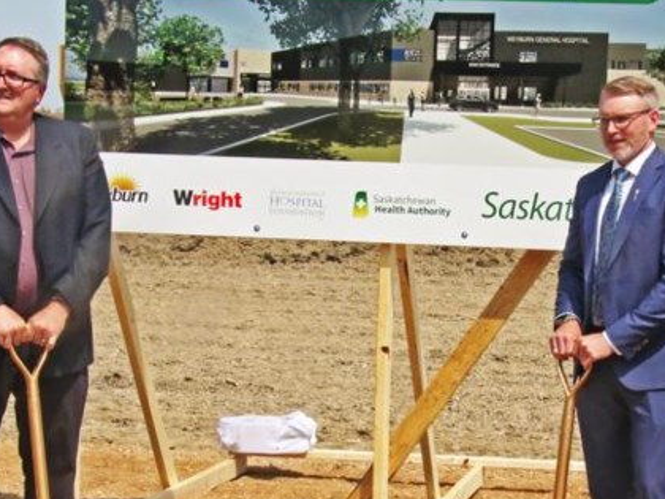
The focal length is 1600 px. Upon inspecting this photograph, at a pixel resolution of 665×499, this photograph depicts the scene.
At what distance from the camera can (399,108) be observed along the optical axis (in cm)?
713

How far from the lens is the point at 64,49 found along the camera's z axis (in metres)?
7.58

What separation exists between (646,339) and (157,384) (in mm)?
7561

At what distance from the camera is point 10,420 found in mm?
11016

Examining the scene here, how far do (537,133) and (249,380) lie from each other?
21.6ft

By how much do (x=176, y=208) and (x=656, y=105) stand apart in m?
2.39

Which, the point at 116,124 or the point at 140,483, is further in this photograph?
the point at 140,483

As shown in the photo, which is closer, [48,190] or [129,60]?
[48,190]

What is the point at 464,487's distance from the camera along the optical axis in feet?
28.9

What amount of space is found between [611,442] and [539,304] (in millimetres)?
12843

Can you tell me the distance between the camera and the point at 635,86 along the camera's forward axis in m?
6.02

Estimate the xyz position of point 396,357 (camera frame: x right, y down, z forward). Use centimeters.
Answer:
(58, 97, 1445)

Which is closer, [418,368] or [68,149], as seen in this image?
[68,149]

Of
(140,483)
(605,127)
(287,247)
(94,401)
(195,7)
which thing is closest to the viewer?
(605,127)

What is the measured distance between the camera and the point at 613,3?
6.87 meters

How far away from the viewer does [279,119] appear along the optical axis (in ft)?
24.1

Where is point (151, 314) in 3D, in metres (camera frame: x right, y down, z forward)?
(-1.91, 0.69, 17.14)

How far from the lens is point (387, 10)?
7.12m

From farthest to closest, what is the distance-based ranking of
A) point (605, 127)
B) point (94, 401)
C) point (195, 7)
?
point (94, 401), point (195, 7), point (605, 127)

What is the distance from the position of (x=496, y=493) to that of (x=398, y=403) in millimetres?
3198

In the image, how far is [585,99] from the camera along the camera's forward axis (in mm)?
6881

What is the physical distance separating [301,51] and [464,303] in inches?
444

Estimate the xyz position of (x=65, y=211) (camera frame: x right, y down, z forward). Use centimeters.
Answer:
(-102, -14, 628)
